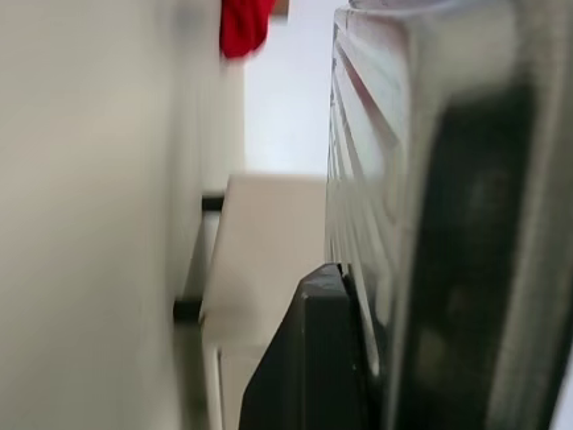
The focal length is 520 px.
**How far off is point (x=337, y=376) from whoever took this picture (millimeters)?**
61 millimeters.

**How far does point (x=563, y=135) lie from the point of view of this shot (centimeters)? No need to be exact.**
5 centimeters.

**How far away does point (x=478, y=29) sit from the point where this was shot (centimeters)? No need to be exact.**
6 centimeters.

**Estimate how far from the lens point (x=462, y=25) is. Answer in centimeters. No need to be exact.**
7 centimeters.

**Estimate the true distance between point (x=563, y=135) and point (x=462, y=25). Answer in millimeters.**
20 millimeters.

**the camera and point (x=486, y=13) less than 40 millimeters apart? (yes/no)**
No.

